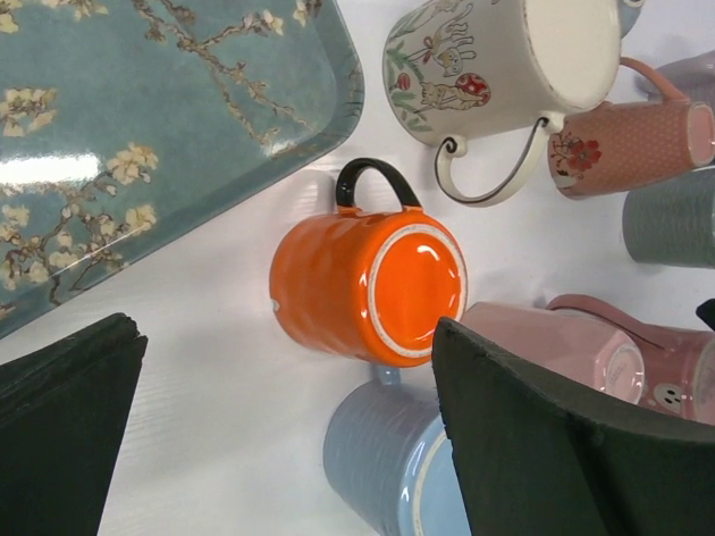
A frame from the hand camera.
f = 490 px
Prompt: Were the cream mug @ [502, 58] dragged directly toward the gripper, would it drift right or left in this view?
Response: left

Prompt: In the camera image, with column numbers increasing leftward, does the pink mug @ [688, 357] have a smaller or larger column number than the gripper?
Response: smaller

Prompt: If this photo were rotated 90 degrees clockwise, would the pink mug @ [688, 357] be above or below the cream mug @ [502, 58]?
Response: below

